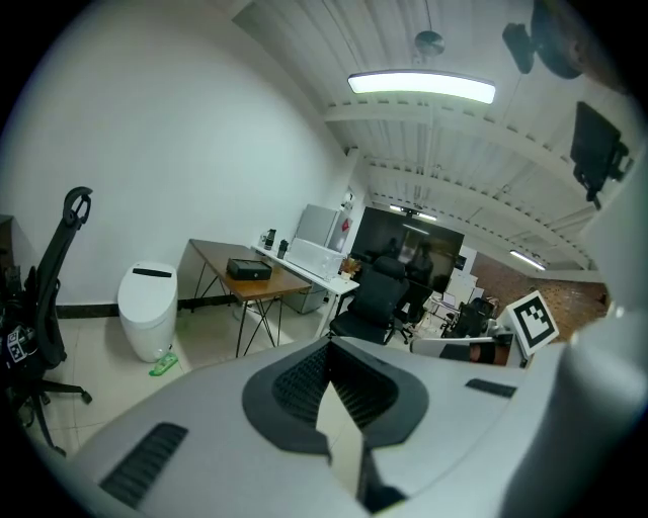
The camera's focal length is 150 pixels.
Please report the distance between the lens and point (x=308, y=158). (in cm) 183.3 cm
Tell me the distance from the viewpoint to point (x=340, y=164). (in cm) 247.4 cm
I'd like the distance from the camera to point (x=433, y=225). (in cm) 150.7 cm
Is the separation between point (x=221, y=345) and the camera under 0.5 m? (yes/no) no
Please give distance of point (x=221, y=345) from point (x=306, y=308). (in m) 1.198 m
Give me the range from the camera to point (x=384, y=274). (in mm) 1551 mm
